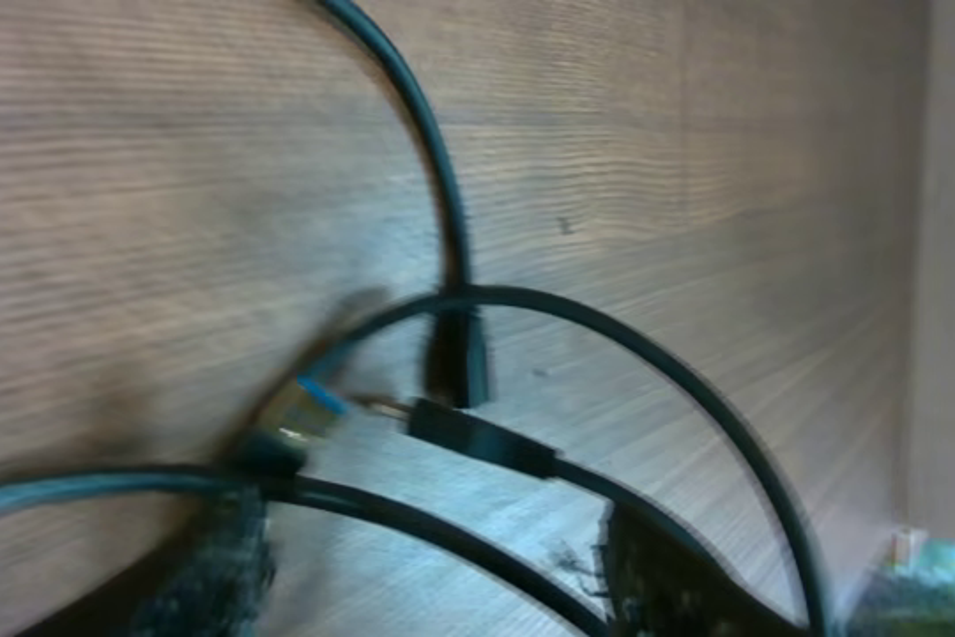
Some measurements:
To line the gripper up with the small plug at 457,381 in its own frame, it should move 0.6 cm to the right and 2.6 cm down.
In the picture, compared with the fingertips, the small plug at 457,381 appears higher.
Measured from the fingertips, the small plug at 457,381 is 9.0 cm away.
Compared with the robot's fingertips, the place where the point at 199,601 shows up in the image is lower.
